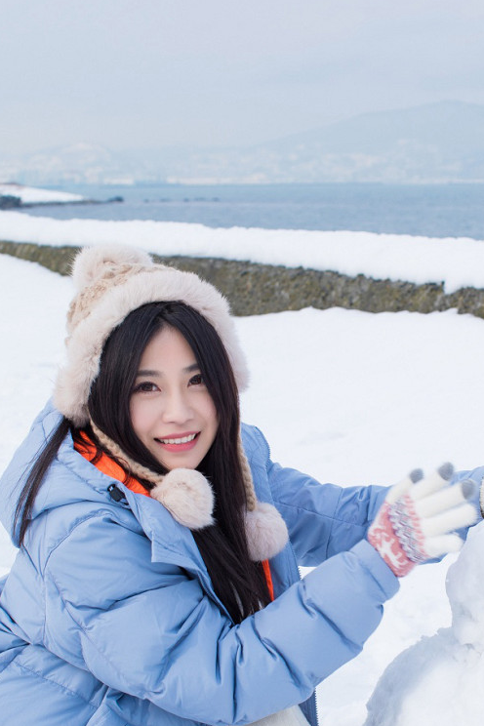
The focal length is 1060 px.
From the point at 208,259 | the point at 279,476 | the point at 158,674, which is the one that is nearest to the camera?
the point at 158,674

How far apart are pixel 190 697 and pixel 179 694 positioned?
0.02m

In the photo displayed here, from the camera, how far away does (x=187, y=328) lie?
2058 mm

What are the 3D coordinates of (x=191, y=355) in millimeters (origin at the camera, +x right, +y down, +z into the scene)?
(-97, -13, 2070)

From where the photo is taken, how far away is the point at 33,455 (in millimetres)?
2028

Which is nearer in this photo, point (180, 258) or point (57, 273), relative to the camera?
point (180, 258)

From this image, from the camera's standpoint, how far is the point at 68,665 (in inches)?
74.3

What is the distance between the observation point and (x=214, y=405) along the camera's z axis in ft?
6.86

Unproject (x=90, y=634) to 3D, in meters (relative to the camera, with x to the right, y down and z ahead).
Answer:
(-0.26, 0.47, 1.80)

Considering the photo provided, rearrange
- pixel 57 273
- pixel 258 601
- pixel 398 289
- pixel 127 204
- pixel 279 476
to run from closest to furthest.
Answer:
1. pixel 258 601
2. pixel 279 476
3. pixel 398 289
4. pixel 57 273
5. pixel 127 204

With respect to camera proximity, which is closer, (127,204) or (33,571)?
(33,571)

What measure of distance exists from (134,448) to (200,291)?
0.33 m

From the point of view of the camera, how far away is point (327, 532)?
2.44 metres

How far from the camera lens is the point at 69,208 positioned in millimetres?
49107

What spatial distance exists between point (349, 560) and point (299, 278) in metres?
7.27

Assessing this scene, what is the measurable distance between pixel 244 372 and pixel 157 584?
58 centimetres

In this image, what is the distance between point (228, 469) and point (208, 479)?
0.15 feet

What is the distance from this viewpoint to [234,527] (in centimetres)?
211

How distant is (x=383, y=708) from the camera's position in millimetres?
1981

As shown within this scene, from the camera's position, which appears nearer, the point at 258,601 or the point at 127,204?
the point at 258,601

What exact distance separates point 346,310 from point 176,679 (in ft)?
22.2

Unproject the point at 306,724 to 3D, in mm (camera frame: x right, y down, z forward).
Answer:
(121, 677, 1926)

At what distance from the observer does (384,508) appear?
1.78m
